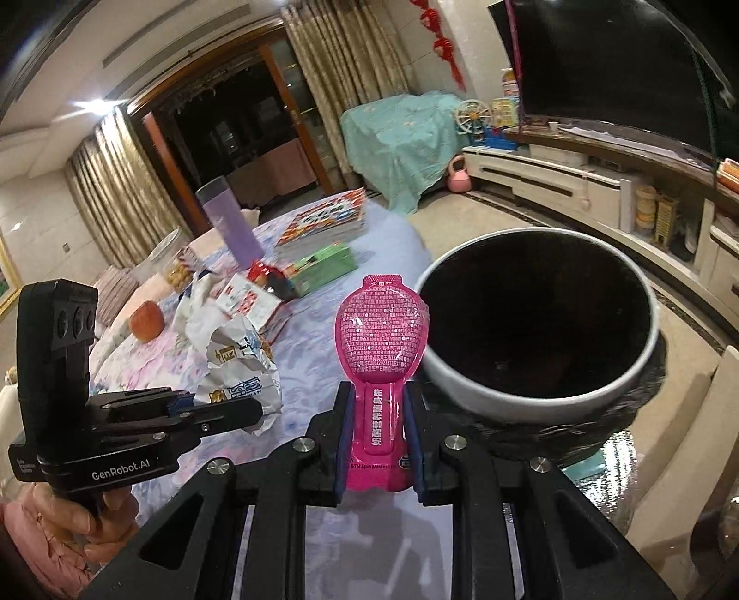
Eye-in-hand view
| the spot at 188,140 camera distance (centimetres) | 244.3 |
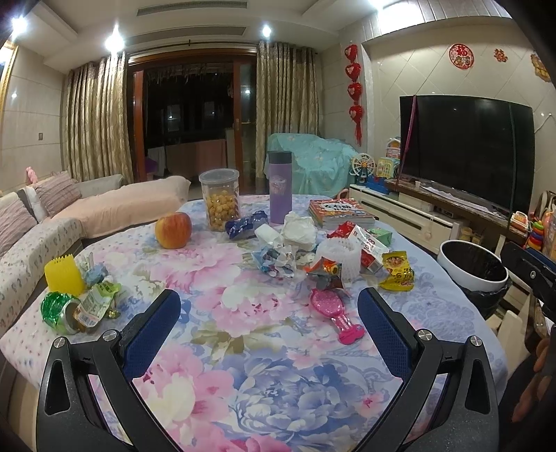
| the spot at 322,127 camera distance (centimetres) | 275.4 |
